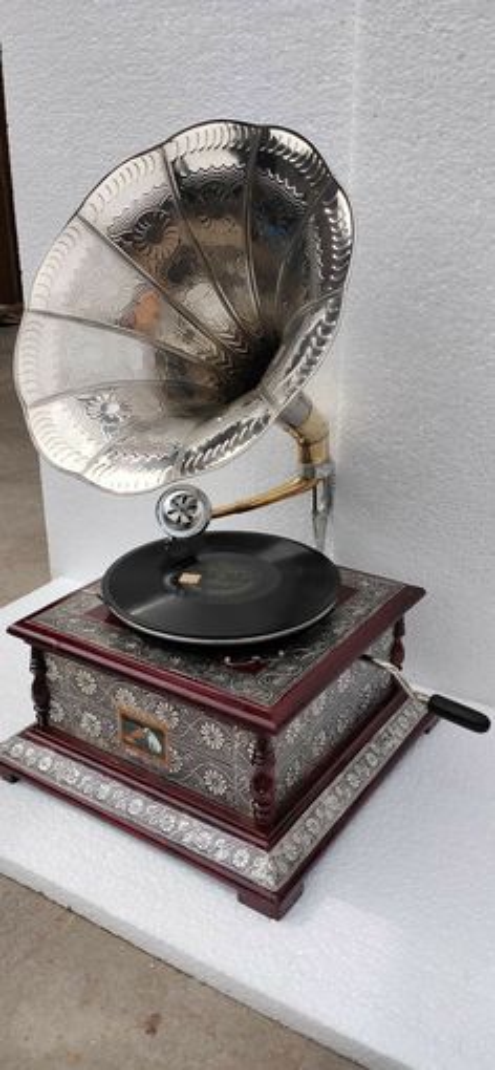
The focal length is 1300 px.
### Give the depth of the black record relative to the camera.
I'd say 1.37 meters.

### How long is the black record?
It comes to about 0.25 meters.

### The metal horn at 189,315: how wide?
Best guess: 0.43 meters.

